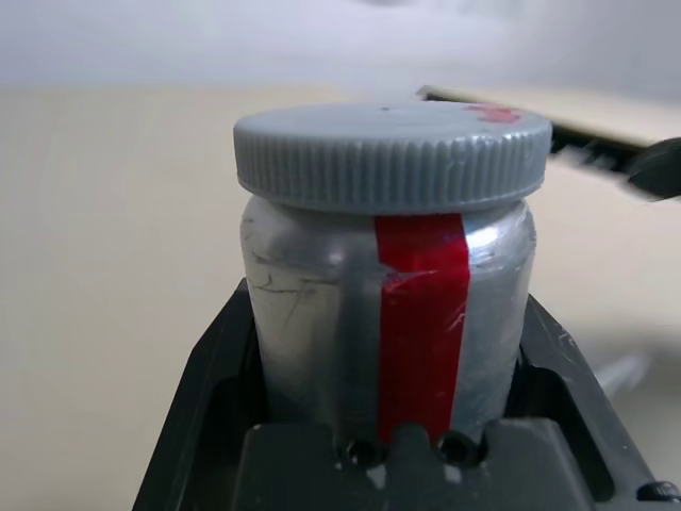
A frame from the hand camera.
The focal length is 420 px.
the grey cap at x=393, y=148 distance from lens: 60 mm
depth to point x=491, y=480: 56 mm
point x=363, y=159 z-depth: 61 mm
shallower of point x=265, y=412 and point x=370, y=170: point x=370, y=170
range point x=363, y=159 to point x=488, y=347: 40 mm
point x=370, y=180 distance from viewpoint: 62 mm
